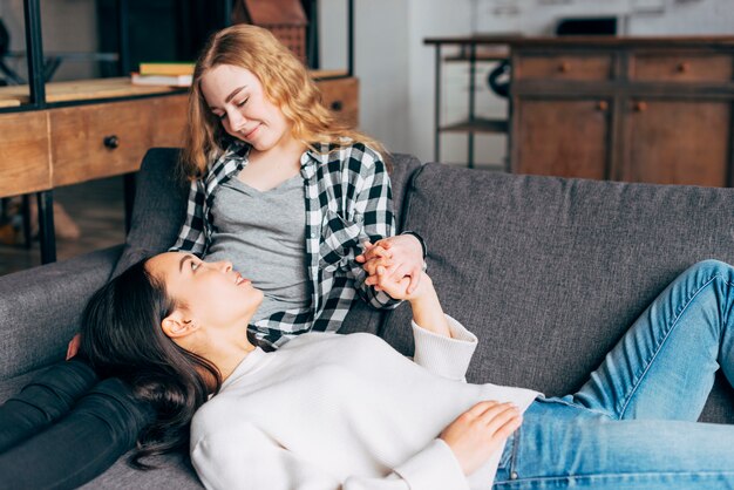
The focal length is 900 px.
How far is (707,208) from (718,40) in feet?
8.37

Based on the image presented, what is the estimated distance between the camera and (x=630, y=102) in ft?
13.5

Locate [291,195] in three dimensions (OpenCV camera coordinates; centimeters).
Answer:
(-15, -10, 180)

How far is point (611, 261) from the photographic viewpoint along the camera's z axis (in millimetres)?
1661

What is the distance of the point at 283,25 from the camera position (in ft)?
10.6

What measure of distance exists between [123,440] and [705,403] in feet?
3.16

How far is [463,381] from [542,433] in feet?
0.78

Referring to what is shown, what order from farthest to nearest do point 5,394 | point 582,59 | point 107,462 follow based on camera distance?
point 582,59
point 5,394
point 107,462

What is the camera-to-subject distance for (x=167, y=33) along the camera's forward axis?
5.78m

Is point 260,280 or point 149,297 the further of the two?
point 260,280

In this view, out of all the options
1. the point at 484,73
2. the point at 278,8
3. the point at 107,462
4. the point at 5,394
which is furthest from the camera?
the point at 484,73

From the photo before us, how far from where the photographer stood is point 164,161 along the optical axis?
2096 mm

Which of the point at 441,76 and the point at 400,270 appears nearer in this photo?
the point at 400,270

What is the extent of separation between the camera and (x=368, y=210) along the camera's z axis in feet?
5.85

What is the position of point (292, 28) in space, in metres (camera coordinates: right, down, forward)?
(-0.27, -0.79, 3.29)

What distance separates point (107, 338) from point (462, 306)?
0.66 meters

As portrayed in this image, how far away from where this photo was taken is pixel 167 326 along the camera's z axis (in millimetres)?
1405

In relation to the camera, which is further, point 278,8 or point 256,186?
point 278,8

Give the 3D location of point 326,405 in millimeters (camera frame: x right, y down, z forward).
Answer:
(-59, 232, 1310)

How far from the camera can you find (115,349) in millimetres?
1414

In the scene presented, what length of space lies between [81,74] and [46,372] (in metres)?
4.92

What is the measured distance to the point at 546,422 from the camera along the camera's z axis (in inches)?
54.0

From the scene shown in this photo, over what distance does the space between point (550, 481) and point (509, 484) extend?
0.06m
